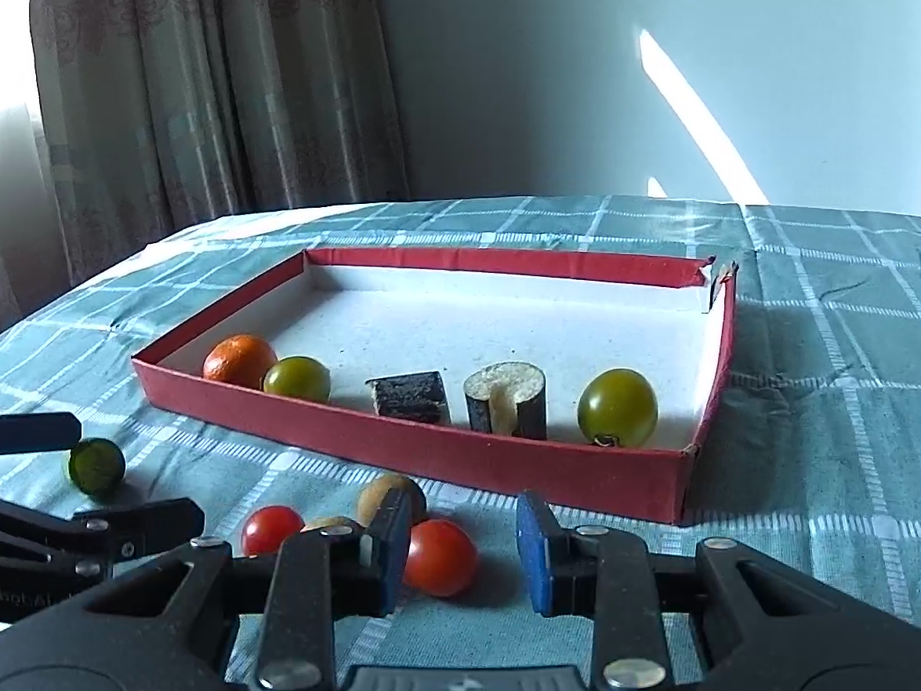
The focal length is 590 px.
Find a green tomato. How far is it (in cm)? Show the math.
Position in the image: (619, 401)
Endpoints: (578, 408), (658, 408)
Span in pixels = 658 - 578 = 80 px
Physical span: about 3.3 cm
Distance from the camera = focal length * physical span / span in pixels = 590 * 3.3 / 80 = 24.3 cm
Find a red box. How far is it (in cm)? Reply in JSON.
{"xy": [358, 309], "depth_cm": 41.6}
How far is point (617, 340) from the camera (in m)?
0.333
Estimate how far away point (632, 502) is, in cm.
20.7
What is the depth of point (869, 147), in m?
0.788
